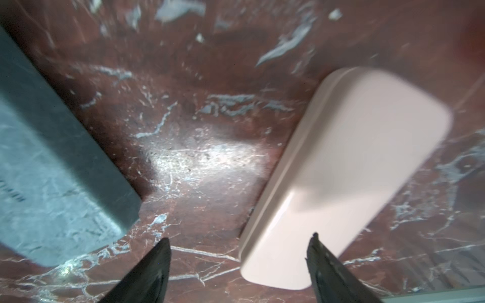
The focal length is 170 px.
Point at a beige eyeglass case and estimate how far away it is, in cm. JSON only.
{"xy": [372, 126], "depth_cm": 9.1}
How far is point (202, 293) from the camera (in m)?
0.20
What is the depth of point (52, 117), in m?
0.09
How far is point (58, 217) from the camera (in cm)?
9.8
